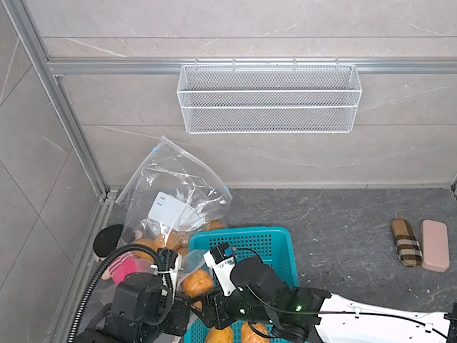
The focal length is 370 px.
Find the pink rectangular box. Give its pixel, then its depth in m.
(435, 257), 1.031 m
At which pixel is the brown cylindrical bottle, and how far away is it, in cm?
(408, 248), 104.8 cm
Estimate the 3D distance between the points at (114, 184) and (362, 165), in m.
0.82
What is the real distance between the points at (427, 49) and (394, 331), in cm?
74.2
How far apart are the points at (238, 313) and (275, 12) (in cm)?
66.7
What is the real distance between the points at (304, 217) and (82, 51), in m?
0.74
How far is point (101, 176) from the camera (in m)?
1.22
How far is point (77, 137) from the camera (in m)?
1.08
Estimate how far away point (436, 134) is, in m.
1.11
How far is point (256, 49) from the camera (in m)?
0.92
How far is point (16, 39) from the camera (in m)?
0.86
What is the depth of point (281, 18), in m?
0.86
